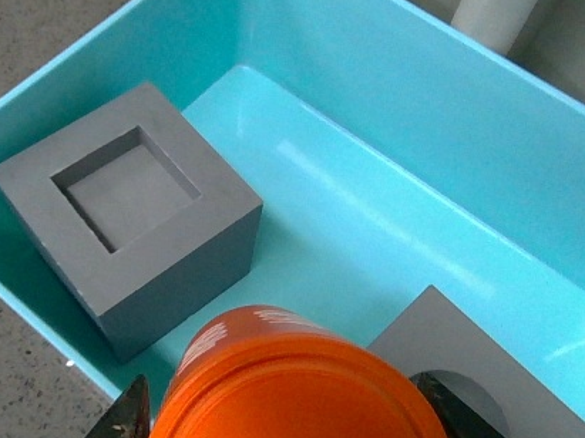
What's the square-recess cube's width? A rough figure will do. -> 90 mm
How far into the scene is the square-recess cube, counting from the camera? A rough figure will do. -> 266 mm
